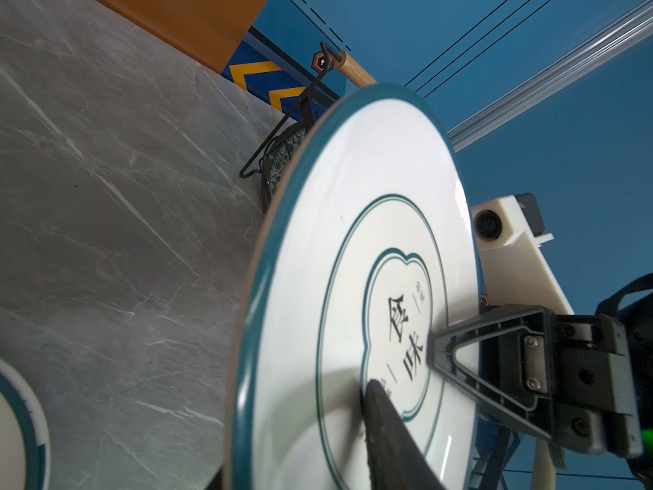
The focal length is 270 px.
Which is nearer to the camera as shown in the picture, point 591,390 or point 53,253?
point 591,390

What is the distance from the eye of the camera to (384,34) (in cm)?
48.1

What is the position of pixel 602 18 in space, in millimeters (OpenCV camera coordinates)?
(558, -427, 554)

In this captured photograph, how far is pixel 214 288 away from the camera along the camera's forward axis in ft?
1.002

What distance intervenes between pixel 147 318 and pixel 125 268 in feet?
0.156

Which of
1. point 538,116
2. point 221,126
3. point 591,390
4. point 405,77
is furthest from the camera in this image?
point 538,116

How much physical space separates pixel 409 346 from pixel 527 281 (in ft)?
0.396

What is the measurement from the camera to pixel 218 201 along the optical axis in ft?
1.147

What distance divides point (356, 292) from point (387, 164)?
4.9 cm

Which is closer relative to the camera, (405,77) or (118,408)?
(118,408)

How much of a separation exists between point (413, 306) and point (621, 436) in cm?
11.8

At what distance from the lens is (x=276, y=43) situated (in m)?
0.449

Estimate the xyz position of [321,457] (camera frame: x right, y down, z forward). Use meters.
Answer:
(-0.002, 0.058, 0.081)

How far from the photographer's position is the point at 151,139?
0.312 meters

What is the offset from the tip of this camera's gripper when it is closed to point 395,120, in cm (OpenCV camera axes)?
(2.9, -9.6, 1.5)

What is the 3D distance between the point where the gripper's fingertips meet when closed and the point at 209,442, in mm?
222

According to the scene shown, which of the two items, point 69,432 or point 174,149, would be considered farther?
point 174,149

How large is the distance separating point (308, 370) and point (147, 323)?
0.236m

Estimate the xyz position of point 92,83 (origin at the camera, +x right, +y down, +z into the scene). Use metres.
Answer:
(-0.248, -0.160, 0.285)

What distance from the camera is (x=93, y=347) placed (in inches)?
8.45

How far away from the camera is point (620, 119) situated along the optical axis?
1.886 ft

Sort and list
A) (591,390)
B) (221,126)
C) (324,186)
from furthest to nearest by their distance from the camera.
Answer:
(221,126) → (591,390) → (324,186)

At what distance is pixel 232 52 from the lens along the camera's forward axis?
44.6 cm

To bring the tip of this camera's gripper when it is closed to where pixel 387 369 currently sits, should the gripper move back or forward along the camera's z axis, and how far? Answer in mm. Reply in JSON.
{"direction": "forward", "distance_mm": 21}

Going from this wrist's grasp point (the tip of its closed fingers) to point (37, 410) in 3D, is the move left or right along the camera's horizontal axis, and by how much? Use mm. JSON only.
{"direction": "left", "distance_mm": 169}

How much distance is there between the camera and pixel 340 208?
0.277 ft

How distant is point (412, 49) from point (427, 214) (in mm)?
511
